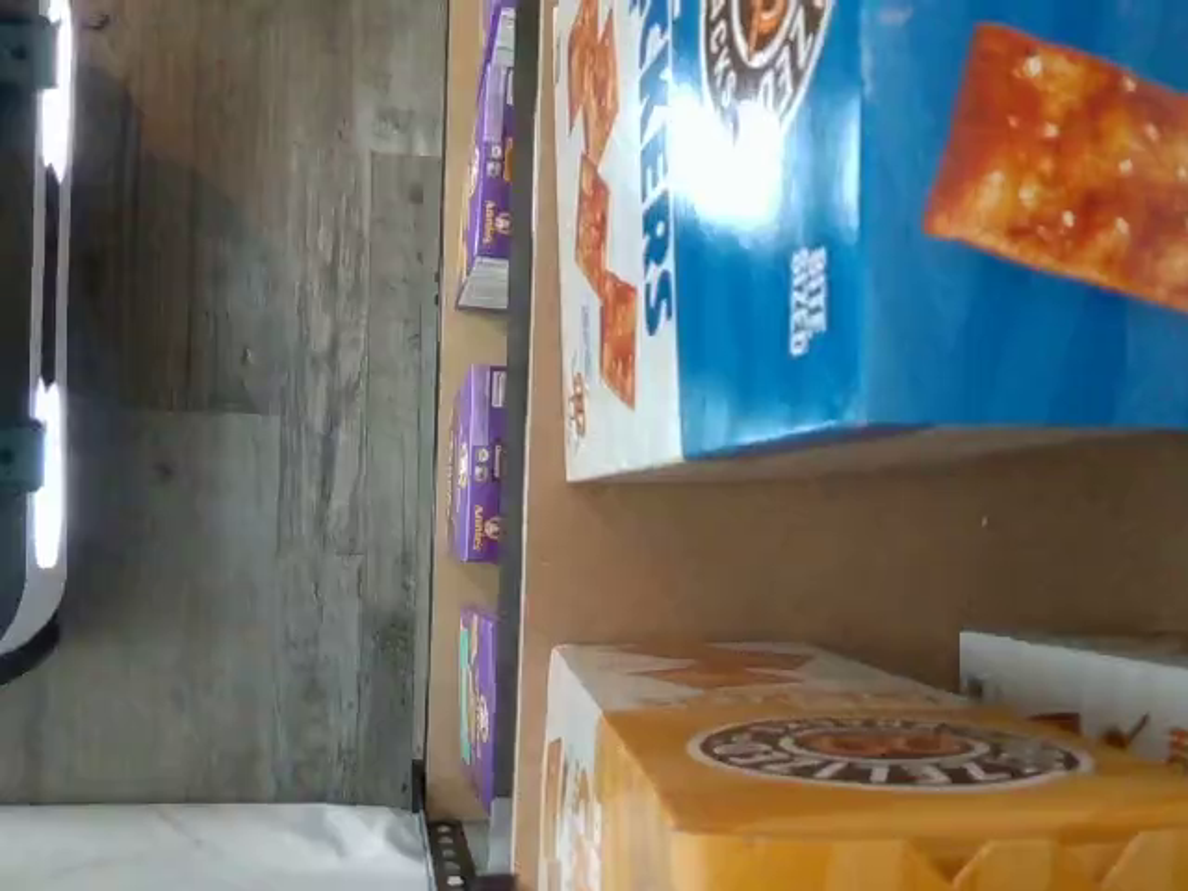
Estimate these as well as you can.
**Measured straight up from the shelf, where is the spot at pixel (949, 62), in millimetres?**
215

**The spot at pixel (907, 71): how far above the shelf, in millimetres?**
213

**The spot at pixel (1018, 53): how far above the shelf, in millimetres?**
217

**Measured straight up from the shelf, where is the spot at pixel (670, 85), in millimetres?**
133

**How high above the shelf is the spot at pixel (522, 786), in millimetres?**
0

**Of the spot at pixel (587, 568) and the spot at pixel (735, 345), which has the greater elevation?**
spot at pixel (735, 345)

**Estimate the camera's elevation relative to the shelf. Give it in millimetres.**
327

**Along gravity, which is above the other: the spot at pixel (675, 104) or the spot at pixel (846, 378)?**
spot at pixel (846, 378)

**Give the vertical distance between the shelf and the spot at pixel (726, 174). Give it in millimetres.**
161

